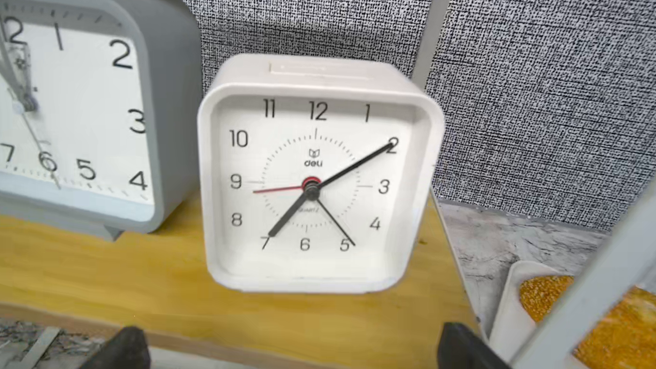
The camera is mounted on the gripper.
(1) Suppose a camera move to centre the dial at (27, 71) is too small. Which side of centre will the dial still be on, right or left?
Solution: left
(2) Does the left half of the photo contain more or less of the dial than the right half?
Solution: more
